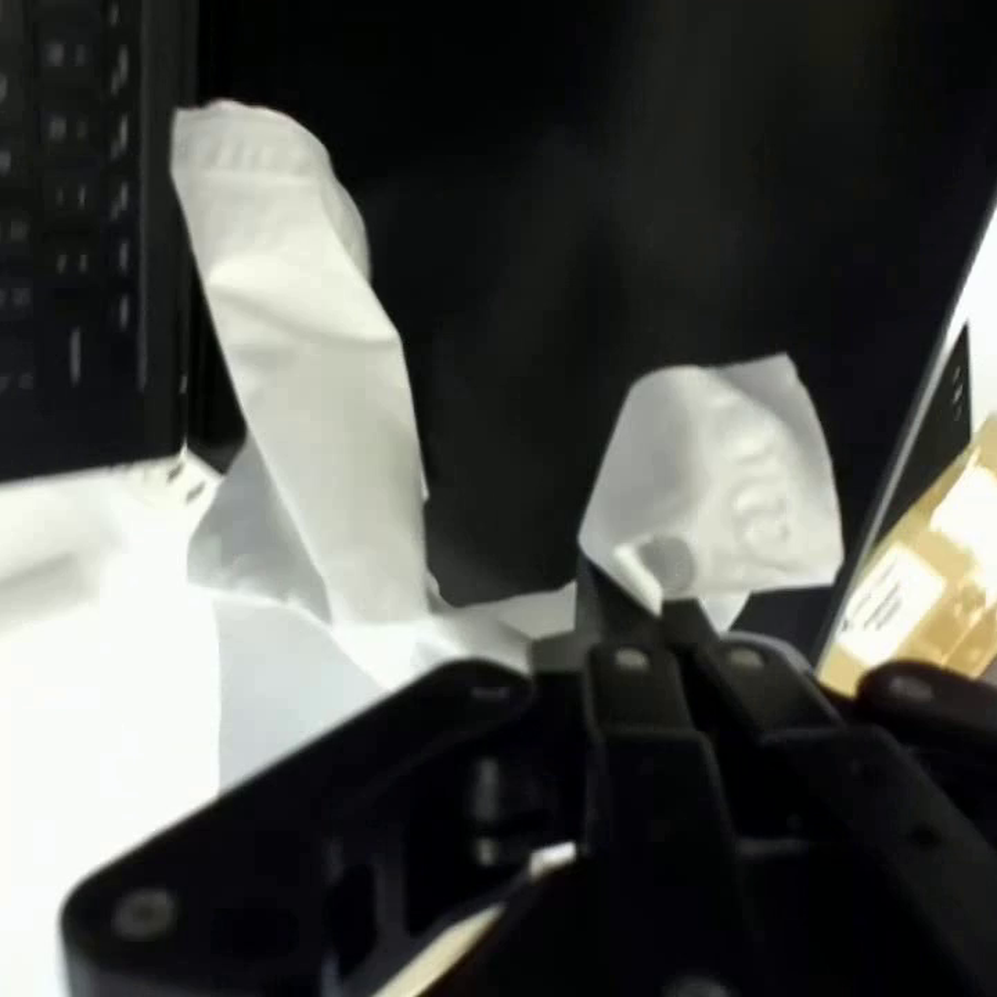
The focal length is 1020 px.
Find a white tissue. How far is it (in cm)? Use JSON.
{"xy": [712, 514], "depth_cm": 15.2}
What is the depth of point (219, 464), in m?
0.335
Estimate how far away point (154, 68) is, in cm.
27.9
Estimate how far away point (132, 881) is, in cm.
8.8
